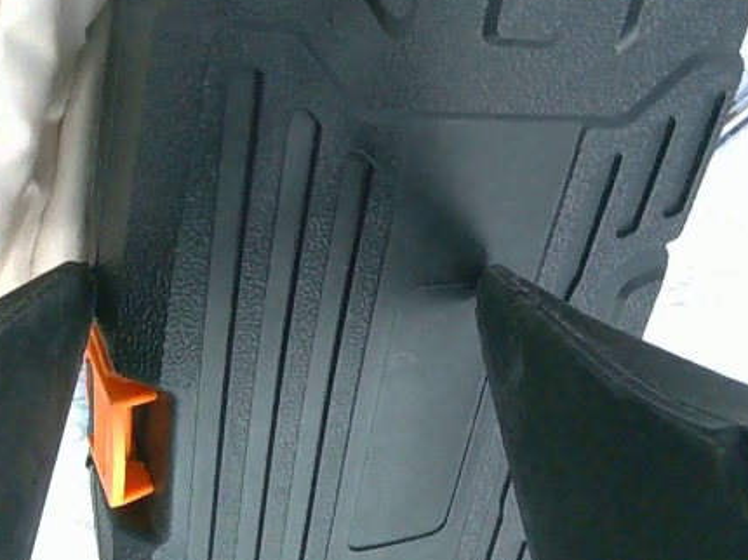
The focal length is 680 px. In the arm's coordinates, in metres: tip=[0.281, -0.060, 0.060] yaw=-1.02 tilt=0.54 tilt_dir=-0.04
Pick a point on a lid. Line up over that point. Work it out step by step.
Lid: pixel (287, 287)
Spot straight below the gripper: (280, 276)
Error right in the picture ~ -0.003 m
Error up in the picture ~ 0.008 m
Picture right, in the arm's axes = (cos(yaw), sin(yaw)) = (cos(-1.02), sin(-1.02)) = (0.523, -0.852)
Picture up, in the arm's axes = (-sin(yaw), cos(yaw)) = (0.852, 0.523)
Move = error right * picture right + error up * picture up = -0.003 * (0.523, -0.852) + 0.008 * (0.852, 0.523) = (0.005, 0.007) m
Goal = tip + move = (0.281, -0.060) + (0.005, 0.007) = (0.286, -0.053) m
Distance to move = sqrt(0.005**2 + 0.007**2) = 0.009 m
Lined up to begin with (within 0.02 m)? 0.009 < 0.02, so yes
